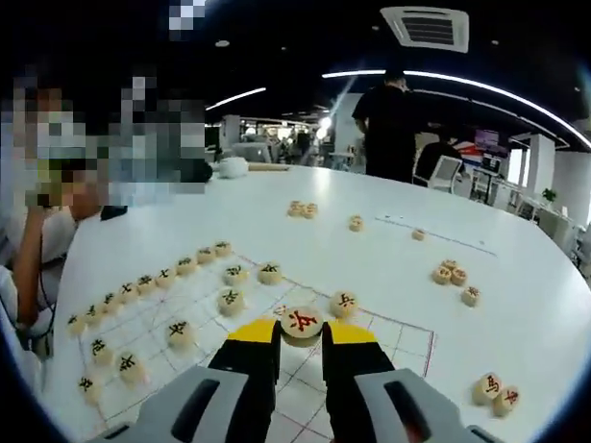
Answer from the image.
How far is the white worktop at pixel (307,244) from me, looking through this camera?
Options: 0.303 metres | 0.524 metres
0.303 metres
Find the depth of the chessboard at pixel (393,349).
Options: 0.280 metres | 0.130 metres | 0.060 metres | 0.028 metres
0.130 metres
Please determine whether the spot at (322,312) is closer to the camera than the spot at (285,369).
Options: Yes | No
No
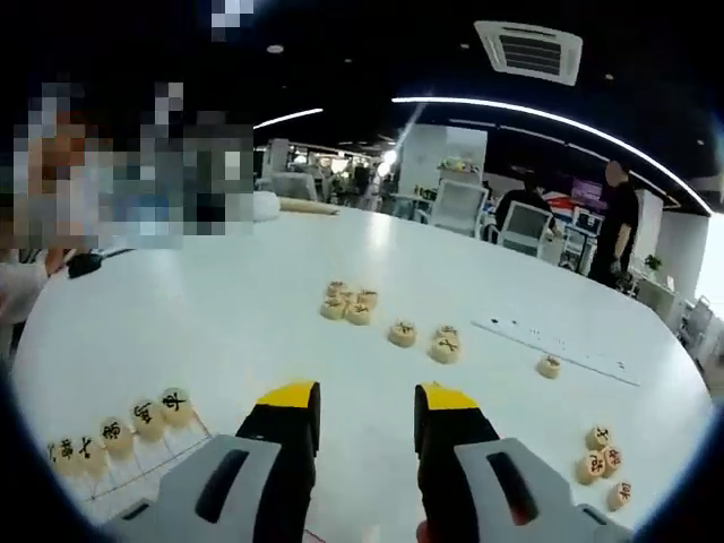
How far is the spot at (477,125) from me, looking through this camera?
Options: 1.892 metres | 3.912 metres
3.912 metres
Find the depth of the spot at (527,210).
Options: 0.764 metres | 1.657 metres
1.657 metres
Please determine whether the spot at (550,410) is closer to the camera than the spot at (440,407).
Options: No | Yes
No
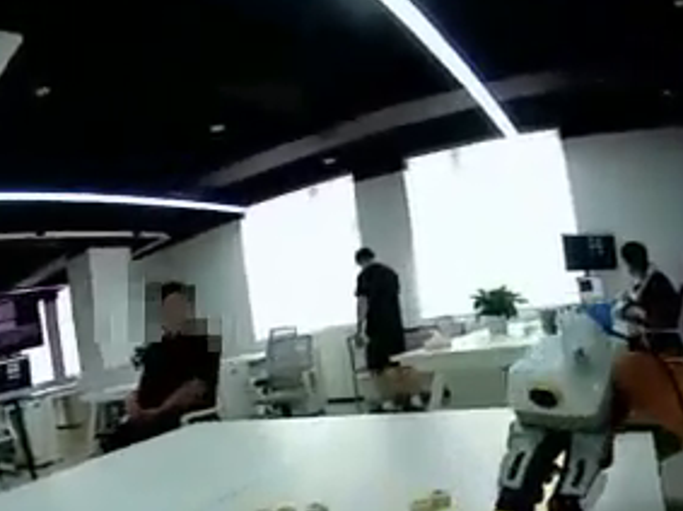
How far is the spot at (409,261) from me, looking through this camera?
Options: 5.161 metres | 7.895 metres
5.161 metres
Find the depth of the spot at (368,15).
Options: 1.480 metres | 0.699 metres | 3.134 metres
3.134 metres
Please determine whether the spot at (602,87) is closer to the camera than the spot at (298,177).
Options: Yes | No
Yes
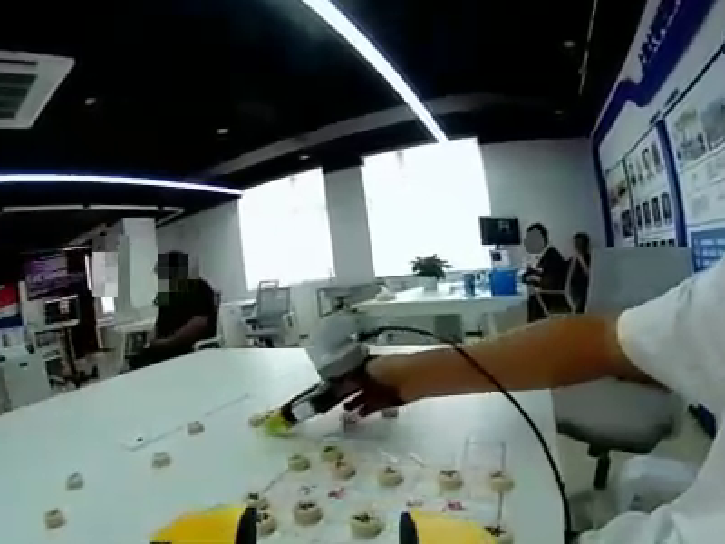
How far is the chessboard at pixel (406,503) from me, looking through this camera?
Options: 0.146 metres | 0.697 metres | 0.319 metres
0.319 metres
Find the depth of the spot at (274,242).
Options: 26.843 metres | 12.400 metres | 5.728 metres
5.728 metres
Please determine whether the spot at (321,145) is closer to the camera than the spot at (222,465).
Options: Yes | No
No
